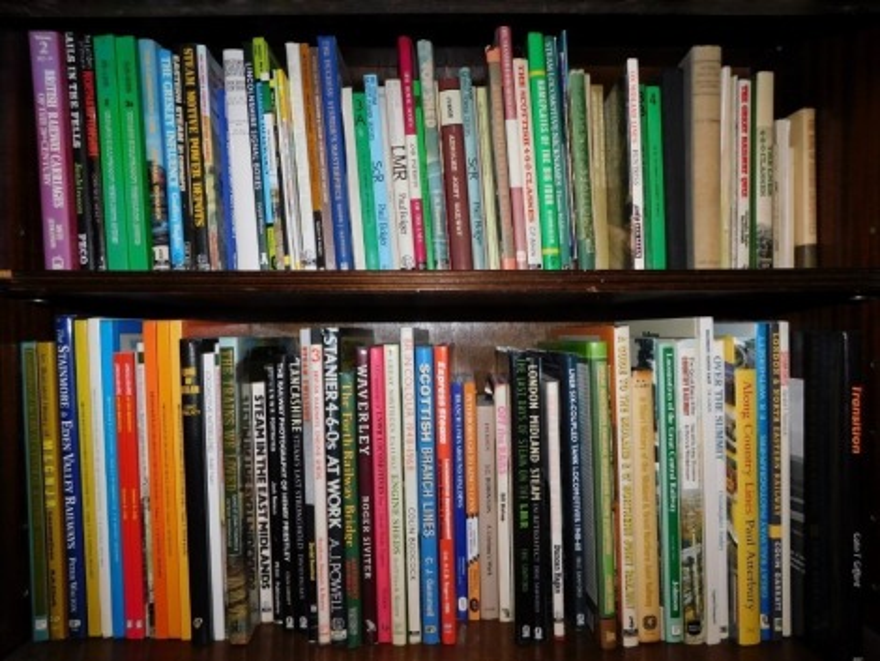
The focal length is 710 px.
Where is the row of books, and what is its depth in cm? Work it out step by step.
Location: (448, 482)
Endpoints: (29, 482), (860, 482)
Size in the image = 860 - 29 = 831 px
Real size ≈ 73.3 cm
Distance from the camera = focal length * real size / size in the image = 710 * 73.3 / 831 = 62.6 cm
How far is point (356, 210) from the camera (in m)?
0.643
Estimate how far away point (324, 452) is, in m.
0.623
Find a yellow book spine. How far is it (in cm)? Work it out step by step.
Location: (88, 480)
Endpoints: (77, 319), (96, 637)
Size in the image = sqrt((96 - 77)^2 + (637 - 319)^2) = 319 px
Real size ≈ 28.0 cm
Distance from the camera = focal length * real size / size in the image = 710 * 28.0 / 319 = 62.3 cm
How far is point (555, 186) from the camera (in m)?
0.634
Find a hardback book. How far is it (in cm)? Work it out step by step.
Location: (70, 476)
Endpoints: (62, 315), (77, 637)
Size in the image = sqrt((77 - 62)^2 + (637 - 315)^2) = 322 px
Real size ≈ 28.2 cm
Distance from the camera = focal length * real size / size in the image = 710 * 28.2 / 322 = 62.2 cm
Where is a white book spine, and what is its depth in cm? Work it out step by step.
Location: (409, 484)
Endpoints: (405, 326), (416, 641)
Size in the image = sqrt((416 - 405)^2 + (641 - 326)^2) = 315 px
Real size ≈ 28.0 cm
Distance from the camera = focal length * real size / size in the image = 710 * 28.0 / 315 = 63.1 cm
